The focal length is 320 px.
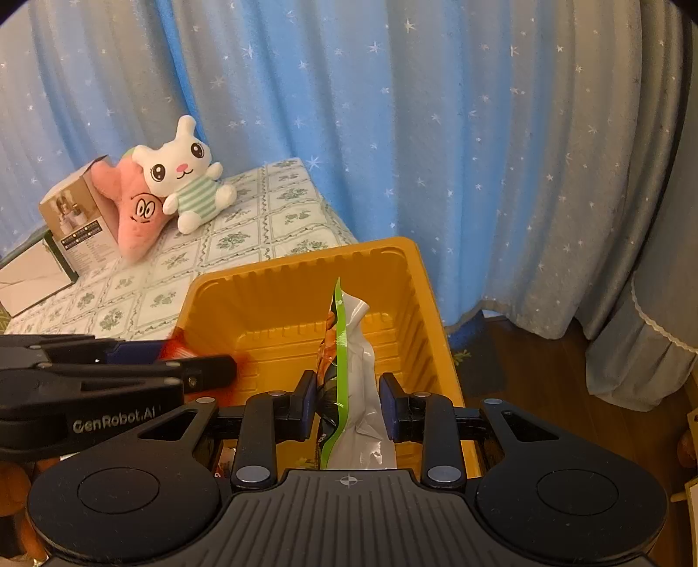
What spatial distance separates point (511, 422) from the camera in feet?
0.257

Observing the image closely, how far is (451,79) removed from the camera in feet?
1.747

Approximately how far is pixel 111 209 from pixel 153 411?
567 millimetres

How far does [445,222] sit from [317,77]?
46.7 centimetres

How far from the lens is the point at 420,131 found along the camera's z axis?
0.638 meters

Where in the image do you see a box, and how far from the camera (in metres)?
[73, 217], 0.429 metres

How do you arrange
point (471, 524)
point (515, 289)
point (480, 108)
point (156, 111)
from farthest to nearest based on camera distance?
point (515, 289), point (480, 108), point (156, 111), point (471, 524)

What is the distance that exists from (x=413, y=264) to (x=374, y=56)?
1.807 ft

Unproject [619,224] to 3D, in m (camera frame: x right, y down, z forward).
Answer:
(0.801, -0.229, 0.695)

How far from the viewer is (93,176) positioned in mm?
416

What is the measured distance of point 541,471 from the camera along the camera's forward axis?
5.2 centimetres

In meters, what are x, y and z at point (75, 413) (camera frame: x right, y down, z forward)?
(-0.080, 0.033, 0.067)

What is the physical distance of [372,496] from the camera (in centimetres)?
5.2

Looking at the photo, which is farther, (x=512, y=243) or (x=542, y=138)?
(x=512, y=243)

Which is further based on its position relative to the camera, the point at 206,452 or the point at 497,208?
the point at 497,208

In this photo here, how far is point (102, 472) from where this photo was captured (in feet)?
0.152

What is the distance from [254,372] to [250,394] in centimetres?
2.3

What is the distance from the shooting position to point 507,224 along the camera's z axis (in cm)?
87.2
